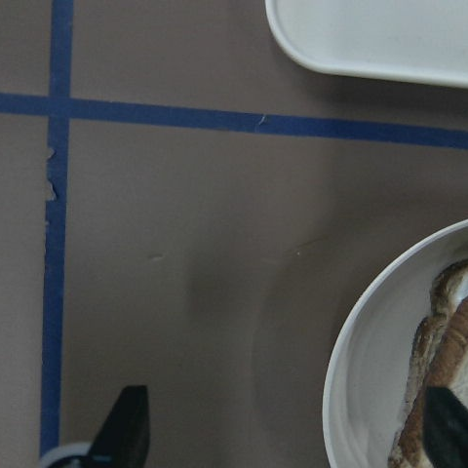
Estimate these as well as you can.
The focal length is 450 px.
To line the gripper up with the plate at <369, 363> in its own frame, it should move 55 mm to the right and 22 mm down.
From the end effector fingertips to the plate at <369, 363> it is 106 mm.
